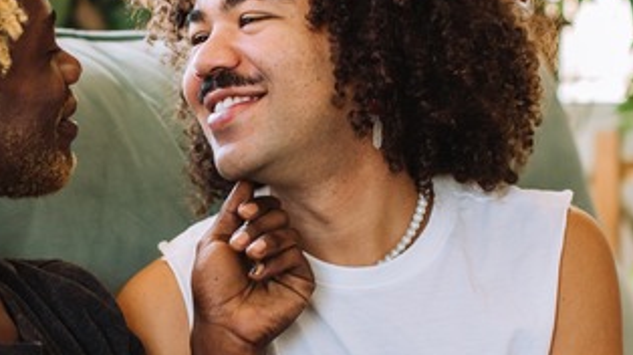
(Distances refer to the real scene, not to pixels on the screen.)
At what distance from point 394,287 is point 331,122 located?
0.16m

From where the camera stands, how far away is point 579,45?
476cm

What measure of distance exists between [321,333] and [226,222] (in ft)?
0.46

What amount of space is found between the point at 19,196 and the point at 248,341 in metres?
0.25

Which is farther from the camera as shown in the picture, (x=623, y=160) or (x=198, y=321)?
(x=623, y=160)

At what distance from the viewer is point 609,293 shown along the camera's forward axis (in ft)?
5.17

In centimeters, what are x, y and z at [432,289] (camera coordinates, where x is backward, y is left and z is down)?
(-155, -11, 10)

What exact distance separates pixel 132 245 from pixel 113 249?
3cm

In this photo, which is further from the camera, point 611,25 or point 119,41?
point 611,25

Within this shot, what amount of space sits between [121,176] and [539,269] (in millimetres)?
421

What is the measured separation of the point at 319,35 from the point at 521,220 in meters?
0.26

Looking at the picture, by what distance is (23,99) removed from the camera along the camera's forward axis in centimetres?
130

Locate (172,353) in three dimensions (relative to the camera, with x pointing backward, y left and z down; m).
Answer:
(-1.53, 0.13, 0.16)

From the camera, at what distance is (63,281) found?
1.46 metres

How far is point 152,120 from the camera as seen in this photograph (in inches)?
68.9

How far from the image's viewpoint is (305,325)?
61.0 inches

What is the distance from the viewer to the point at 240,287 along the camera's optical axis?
147 cm

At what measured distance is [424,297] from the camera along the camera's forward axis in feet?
5.07

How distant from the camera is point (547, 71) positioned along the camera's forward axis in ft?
7.06

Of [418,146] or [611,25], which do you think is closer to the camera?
[418,146]

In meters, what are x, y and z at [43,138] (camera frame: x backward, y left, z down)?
(-1.31, 0.21, -0.03)

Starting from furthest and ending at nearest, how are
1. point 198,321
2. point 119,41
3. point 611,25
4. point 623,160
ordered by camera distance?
point 611,25 > point 623,160 > point 119,41 > point 198,321

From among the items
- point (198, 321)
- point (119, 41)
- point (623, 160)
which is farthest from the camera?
point (623, 160)
